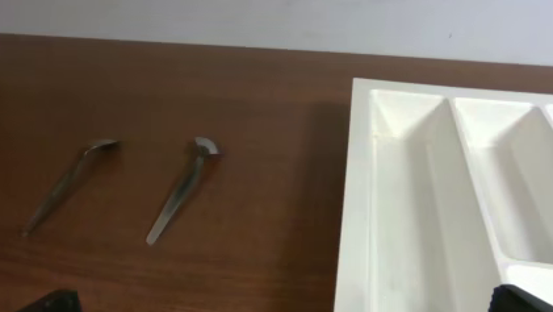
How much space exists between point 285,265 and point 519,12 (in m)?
0.470

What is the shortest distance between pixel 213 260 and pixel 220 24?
397 mm

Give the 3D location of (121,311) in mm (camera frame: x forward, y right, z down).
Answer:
(274, -99, 99)

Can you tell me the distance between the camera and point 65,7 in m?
0.625

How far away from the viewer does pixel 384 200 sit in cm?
35.9

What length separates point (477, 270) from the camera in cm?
26.0

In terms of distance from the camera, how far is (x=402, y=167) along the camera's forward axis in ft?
1.295

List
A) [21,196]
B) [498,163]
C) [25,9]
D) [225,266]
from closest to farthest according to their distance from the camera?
[225,266] → [21,196] → [498,163] → [25,9]

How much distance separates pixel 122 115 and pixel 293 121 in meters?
0.186

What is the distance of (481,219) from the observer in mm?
268

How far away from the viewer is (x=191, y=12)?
1.973 feet

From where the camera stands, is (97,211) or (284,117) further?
(284,117)

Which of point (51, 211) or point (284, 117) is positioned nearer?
point (51, 211)

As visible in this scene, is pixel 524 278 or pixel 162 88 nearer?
pixel 524 278

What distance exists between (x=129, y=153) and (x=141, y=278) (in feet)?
0.504

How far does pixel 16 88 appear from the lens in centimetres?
52.1

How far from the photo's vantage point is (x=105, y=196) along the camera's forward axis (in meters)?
0.363

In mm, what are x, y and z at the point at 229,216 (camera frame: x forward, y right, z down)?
(344, -38, 48)

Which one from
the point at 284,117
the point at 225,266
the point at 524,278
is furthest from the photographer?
the point at 284,117

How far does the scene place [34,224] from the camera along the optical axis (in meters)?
0.337

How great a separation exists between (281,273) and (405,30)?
0.411m

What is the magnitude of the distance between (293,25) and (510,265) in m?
0.443

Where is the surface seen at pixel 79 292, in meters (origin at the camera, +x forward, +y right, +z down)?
(0.285, -0.131, 0.091)
